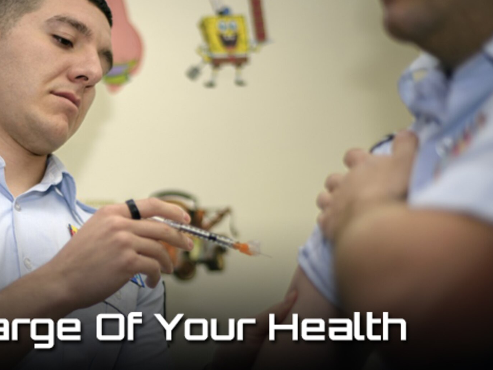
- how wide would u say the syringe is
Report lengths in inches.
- approx. 0.4 in
